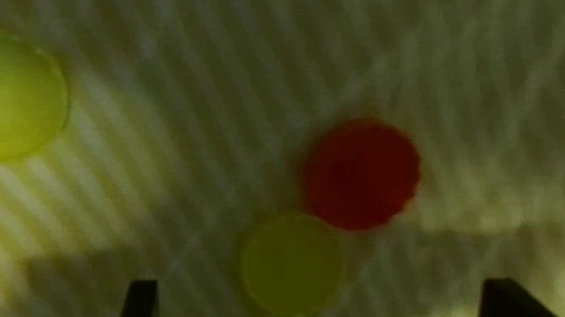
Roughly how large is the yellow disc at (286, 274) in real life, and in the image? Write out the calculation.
Real size: about 3.2 cm
Opposite edges: (267, 313), (315, 217)
Size in pixels = sqrt((315 - 267)^2 + (313 - 217)^2) = 107 px
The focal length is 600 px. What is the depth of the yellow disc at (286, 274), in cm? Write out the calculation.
Depth = focal length * real size / size in pixels = 600 * 3.2 / 107 = 17.9 cm
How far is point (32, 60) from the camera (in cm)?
14.1
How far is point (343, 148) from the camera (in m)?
0.158
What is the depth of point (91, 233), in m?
0.162
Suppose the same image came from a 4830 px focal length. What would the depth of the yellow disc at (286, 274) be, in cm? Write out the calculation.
Depth = focal length * real size / size in pixels = 4830 * 3.2 / 107 = 144.4 cm
